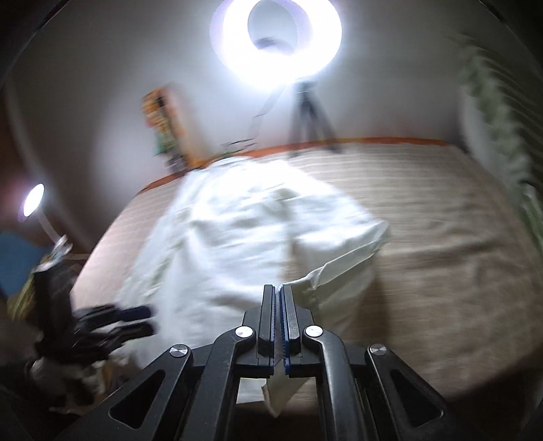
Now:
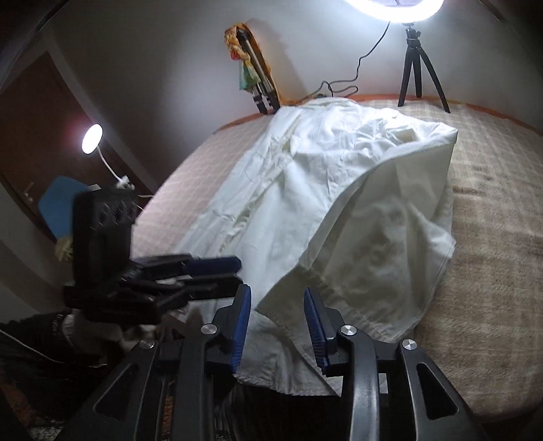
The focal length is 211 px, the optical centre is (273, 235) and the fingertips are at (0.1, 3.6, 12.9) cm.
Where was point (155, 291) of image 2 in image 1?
[102, 337]
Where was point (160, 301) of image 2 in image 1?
[108, 343]
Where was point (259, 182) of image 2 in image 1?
[167, 249]
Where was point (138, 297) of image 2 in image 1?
[89, 343]
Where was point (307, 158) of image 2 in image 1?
[203, 225]
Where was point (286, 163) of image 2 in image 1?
[187, 230]
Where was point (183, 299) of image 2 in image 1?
[120, 341]
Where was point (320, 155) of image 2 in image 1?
[211, 221]
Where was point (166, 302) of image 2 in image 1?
[112, 344]
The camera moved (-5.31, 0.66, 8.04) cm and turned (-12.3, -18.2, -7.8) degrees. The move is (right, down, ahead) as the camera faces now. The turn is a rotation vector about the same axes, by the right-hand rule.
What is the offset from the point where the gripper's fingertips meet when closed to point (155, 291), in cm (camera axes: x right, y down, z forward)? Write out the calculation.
Same point in image 1: (102, 337)
Lens distortion: too large to triangulate
Depth: about 11.9 cm
Right of the camera: about -7.7 cm
Down from the camera: about 3.7 cm
From the fingertips = (right, down, depth) - fingertips = (-7.7, 3.7, 11.9) - (0.1, 3.6, 12.9) = (-7.8, 0.1, -1.0) cm
Between the fingers? no
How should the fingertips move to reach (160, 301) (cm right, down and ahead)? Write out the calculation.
Same point in image 1: (108, 343)
Lens distortion: too large to triangulate
Depth: about 11.3 cm
Right of the camera: about -7.0 cm
Down from the camera: about 4.1 cm
From the fingertips = (right, down, depth) - fingertips = (-7.0, 4.1, 11.3) - (0.1, 3.6, 12.9) = (-7.1, 0.5, -1.6) cm
Between the fingers? no
